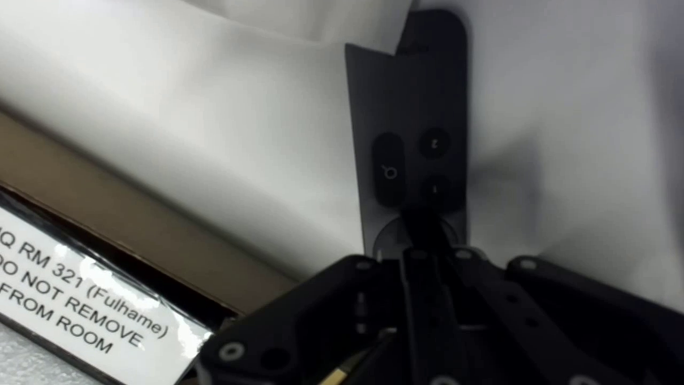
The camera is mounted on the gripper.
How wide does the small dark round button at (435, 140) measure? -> 1.3 centimetres.
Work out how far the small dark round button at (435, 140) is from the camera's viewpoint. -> 15.8 centimetres.
